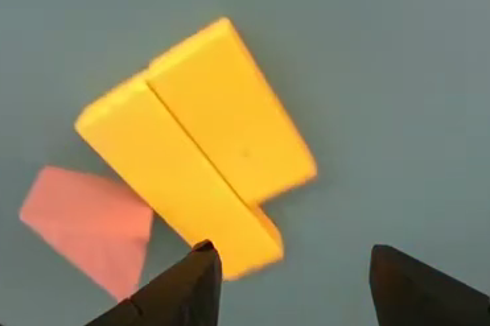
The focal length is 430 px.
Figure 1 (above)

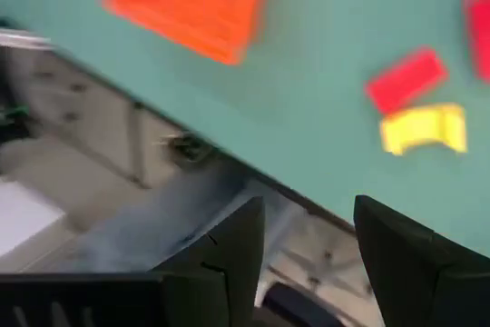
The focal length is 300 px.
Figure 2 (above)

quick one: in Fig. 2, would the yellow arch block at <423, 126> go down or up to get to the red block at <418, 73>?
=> up
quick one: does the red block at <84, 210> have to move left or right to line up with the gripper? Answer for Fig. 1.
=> right
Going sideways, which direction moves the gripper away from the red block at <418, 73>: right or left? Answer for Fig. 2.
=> left
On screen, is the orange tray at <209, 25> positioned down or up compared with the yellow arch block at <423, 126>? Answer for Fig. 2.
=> up
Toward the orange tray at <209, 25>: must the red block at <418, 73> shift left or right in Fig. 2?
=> left
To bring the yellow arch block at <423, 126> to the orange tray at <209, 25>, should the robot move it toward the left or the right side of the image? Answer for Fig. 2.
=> left
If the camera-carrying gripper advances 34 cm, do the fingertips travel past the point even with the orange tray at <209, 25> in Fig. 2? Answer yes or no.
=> yes
